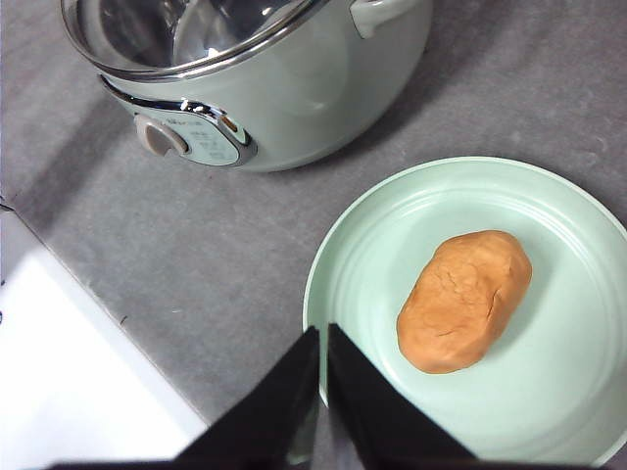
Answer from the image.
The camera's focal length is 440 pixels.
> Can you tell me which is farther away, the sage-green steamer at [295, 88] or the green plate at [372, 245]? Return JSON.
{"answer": "green plate"}
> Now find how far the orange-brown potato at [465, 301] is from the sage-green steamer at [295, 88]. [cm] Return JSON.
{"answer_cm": 15.5}
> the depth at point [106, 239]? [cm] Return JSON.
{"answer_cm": 41.2}
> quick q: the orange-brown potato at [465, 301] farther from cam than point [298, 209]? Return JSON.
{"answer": false}
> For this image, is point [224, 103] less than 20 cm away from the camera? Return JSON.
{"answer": false}
